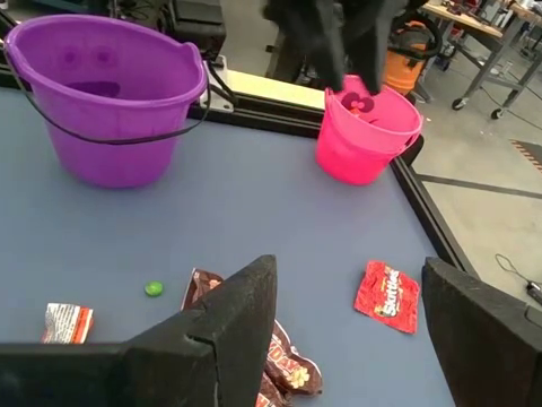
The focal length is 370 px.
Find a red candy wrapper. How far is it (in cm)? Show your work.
Location: (386, 300)
Edge pixels: (361, 283), (417, 308)
Apparent span = √((417 − 361)² + (308 − 283)²) = 61 px
Real span ≈ 7.2 cm
Depth = focal length × real span / apparent span = 370 × 7.2 / 61 = 43.7 cm
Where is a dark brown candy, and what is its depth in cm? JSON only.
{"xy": [290, 369], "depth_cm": 30.9}
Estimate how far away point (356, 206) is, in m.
0.53
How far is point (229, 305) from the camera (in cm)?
7.1
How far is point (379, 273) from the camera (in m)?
0.44
